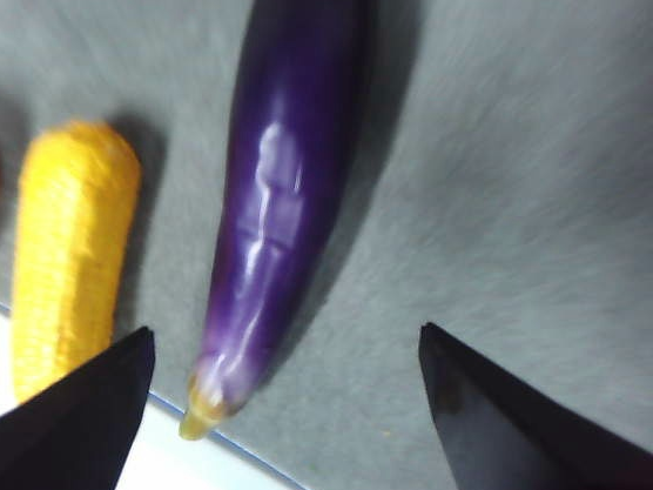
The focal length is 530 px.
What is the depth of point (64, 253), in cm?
21.1
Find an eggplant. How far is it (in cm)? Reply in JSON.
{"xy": [307, 45], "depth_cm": 17.6}
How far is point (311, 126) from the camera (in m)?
0.17
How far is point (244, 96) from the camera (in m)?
0.19
